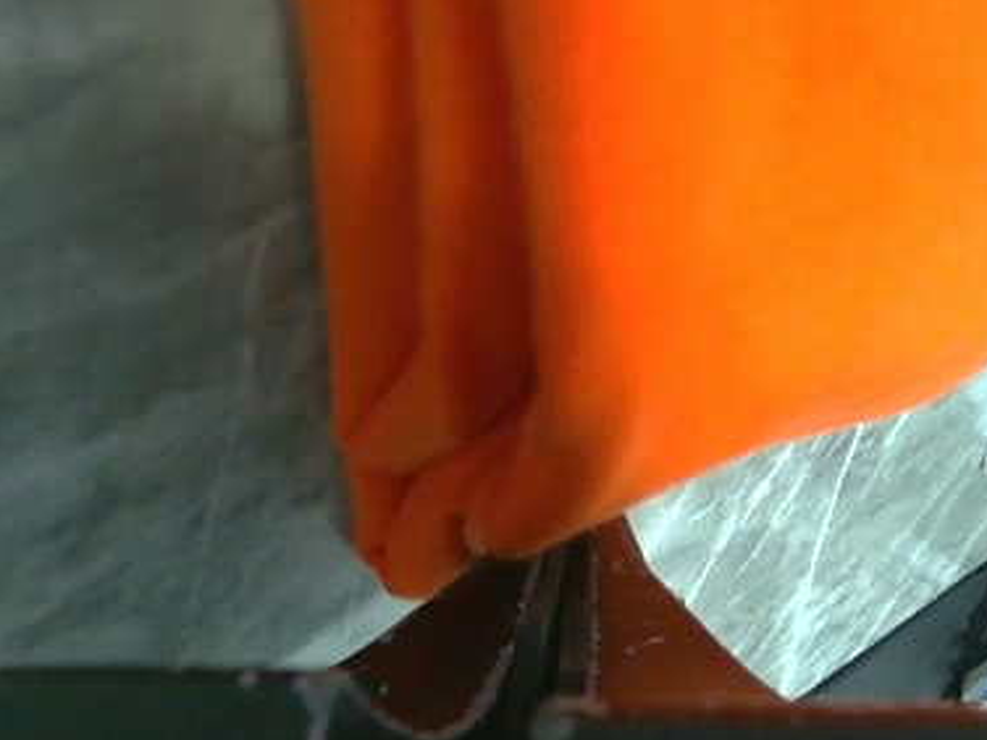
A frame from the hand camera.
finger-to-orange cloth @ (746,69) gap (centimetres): 7.3
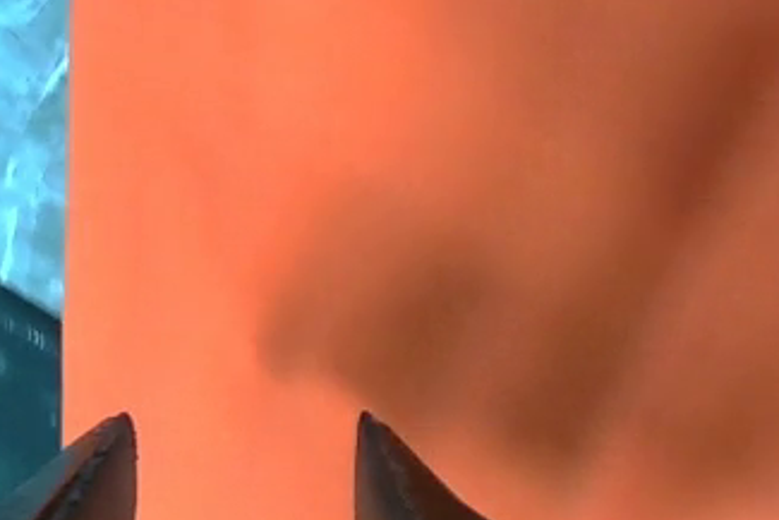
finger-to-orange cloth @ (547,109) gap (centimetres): 7.0
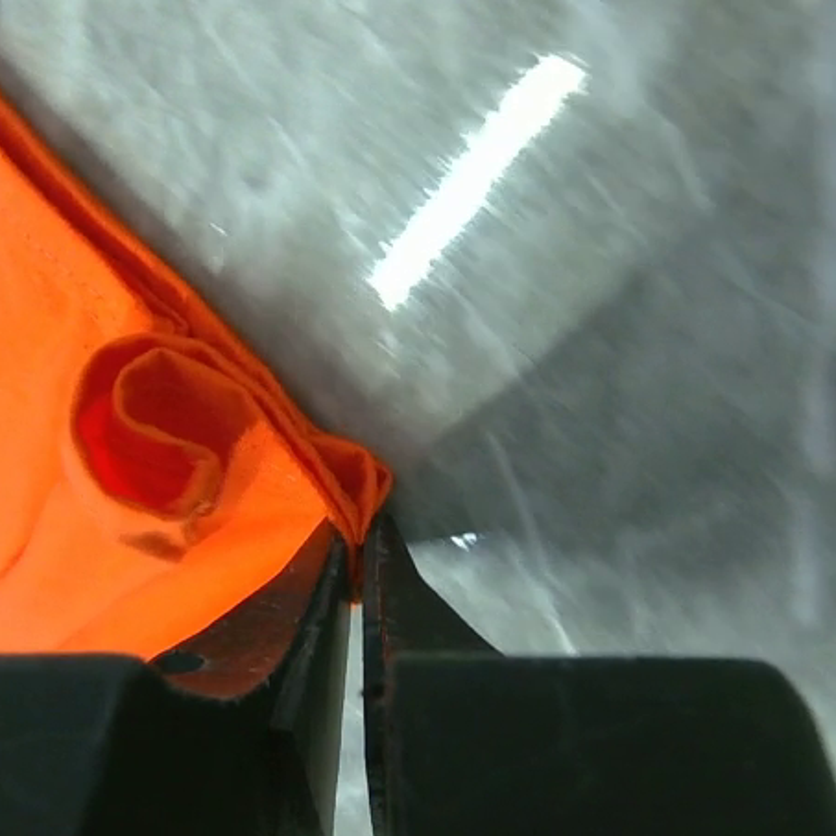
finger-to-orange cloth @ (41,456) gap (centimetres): 8.9
